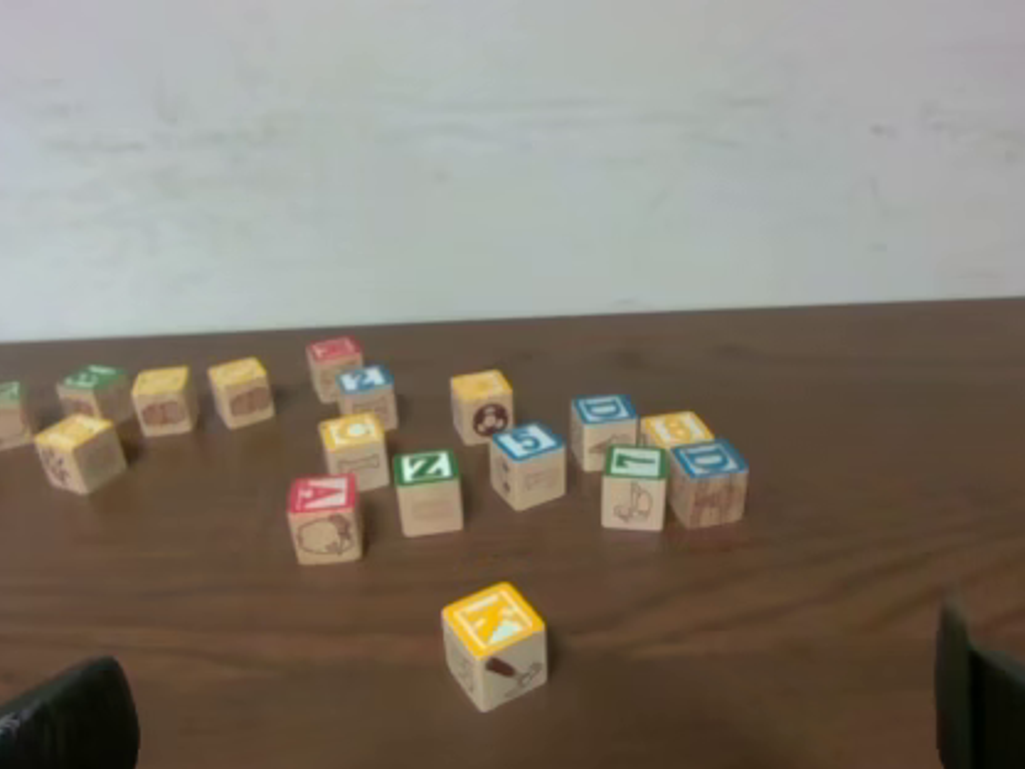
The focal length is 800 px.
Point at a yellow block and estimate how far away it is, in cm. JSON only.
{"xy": [491, 617], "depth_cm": 30.2}
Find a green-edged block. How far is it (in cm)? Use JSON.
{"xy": [420, 467], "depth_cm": 39.0}
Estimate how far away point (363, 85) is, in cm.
53.3
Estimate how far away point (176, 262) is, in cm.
58.9
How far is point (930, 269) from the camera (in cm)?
61.8
